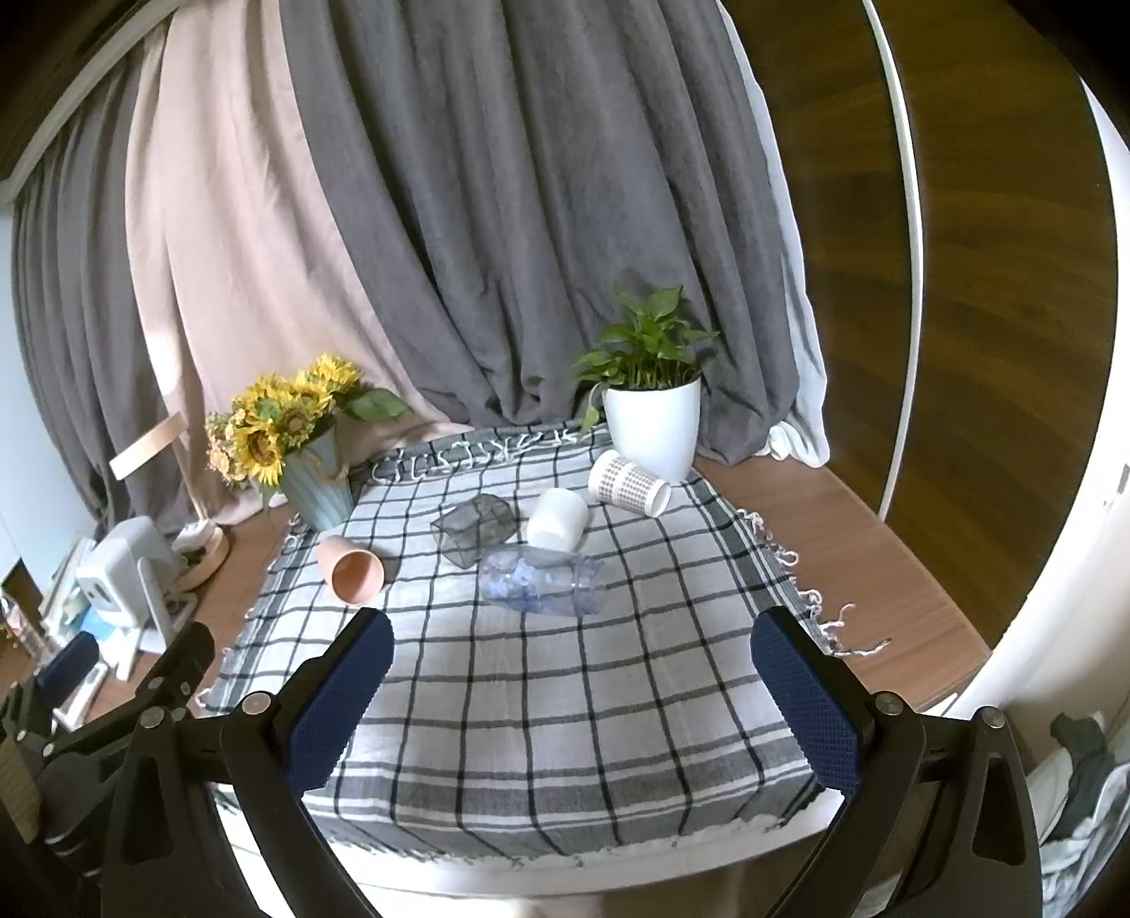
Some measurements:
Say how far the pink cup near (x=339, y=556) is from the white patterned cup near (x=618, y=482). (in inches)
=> Approximately 14.3in
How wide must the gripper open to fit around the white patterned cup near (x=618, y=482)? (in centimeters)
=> Approximately 5.8cm
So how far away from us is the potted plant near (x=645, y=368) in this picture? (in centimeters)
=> Approximately 56.7cm
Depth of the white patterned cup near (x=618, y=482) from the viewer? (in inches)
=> Approximately 22.0in
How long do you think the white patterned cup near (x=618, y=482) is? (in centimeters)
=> Approximately 10.7cm
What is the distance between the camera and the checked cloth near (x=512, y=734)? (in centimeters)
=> Approximately 33.0cm
